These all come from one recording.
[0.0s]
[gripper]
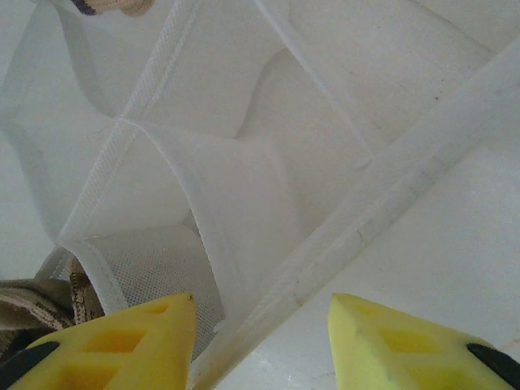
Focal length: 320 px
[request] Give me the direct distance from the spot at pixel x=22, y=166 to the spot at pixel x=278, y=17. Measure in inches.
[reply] roughly 11.1 inches
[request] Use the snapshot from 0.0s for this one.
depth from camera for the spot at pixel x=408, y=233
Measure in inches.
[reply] roughly 6.0 inches
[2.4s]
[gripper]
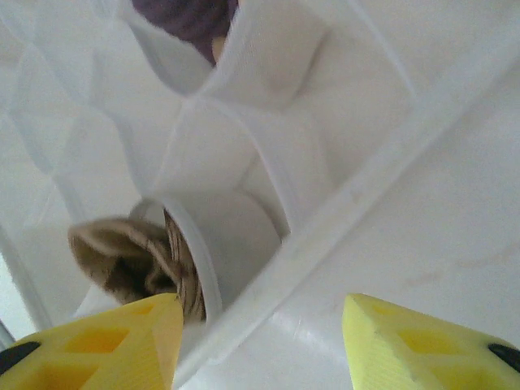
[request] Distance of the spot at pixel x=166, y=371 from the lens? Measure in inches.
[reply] roughly 3.2 inches
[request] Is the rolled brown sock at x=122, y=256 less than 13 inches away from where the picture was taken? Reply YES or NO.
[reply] YES
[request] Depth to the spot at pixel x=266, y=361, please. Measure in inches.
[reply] roughly 9.6 inches
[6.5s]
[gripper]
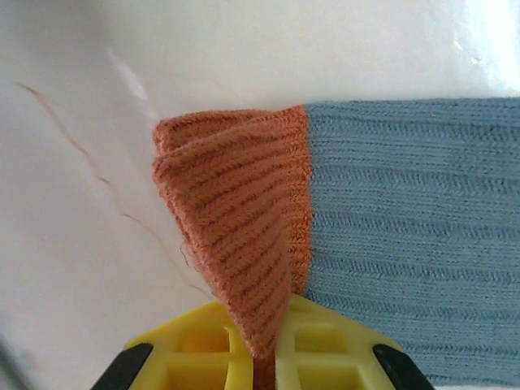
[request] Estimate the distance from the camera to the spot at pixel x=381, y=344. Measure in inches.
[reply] roughly 2.5 inches
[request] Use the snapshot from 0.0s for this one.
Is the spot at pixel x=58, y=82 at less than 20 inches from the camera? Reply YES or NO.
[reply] YES
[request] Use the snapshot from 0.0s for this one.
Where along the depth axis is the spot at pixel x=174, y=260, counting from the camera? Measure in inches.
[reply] roughly 6.0 inches
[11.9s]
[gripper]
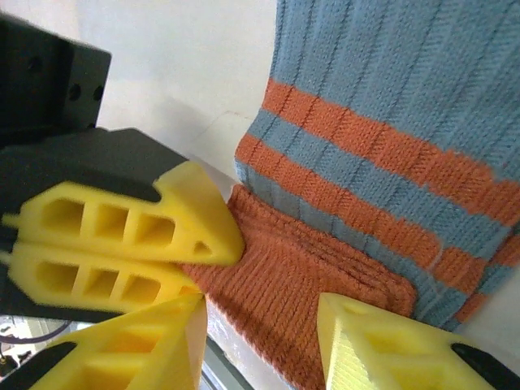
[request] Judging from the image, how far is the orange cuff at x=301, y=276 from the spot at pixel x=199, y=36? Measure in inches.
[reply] roughly 4.5 inches
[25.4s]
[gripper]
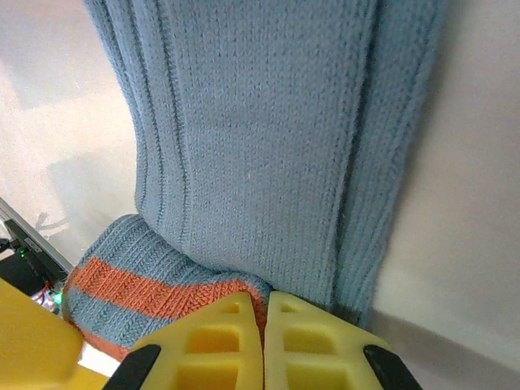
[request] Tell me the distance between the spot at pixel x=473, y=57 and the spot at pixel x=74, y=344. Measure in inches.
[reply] roughly 5.0 inches
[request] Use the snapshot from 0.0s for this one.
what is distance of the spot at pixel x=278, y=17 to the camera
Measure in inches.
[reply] roughly 6.7 inches
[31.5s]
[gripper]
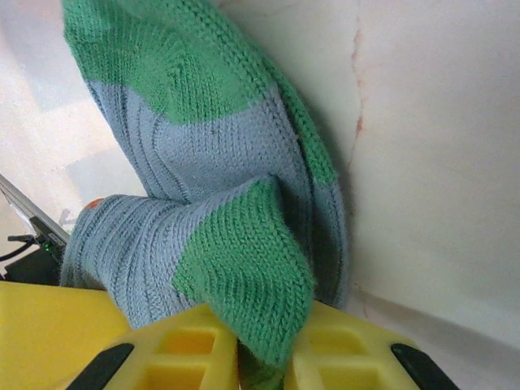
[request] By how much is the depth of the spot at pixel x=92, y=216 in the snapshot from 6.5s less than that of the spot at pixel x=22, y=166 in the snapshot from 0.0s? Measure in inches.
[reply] 7.9 inches
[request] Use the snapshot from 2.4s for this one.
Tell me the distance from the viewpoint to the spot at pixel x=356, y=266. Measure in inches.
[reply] roughly 7.9 inches
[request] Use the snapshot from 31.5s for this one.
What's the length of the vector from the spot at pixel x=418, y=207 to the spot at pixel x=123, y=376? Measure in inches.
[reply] roughly 2.6 inches
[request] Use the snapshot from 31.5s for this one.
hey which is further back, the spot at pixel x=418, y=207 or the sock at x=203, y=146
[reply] the sock at x=203, y=146
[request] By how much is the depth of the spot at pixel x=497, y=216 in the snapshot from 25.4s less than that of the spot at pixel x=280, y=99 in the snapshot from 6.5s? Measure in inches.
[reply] 1.3 inches
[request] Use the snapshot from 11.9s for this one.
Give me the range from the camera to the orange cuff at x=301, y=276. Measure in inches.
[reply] roughly 3.8 inches
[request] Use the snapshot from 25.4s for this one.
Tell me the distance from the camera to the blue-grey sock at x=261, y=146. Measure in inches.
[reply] roughly 2.9 inches
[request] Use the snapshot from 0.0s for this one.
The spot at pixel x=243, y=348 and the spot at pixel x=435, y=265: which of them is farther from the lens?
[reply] the spot at pixel x=435, y=265
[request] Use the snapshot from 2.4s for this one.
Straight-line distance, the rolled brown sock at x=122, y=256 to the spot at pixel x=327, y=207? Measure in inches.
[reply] roughly 4.9 inches
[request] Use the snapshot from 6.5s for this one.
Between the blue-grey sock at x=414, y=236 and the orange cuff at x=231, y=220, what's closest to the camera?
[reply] the orange cuff
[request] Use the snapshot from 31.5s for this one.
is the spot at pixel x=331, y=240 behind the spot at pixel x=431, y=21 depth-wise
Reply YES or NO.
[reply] YES
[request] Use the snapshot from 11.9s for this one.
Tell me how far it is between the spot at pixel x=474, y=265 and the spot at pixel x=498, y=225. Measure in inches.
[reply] roughly 0.4 inches
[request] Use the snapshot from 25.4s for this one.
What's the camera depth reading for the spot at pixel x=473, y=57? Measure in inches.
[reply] roughly 1.9 inches
